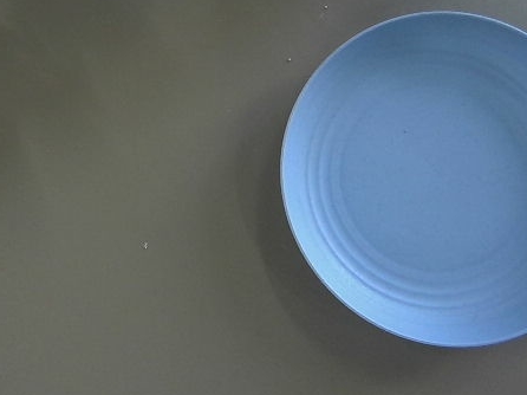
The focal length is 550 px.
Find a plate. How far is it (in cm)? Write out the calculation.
Location: (436, 155)
Endpoints: (437, 12), (437, 344)
Apparent span = 344 - 12 = 332 px
Physical span ~ 22.5 cm
Depth = focal length * physical span / apparent span = 550 * 22.5 / 332 = 37.3 cm
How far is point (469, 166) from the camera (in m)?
0.394
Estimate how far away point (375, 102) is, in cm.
40.0
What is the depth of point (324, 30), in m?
0.413
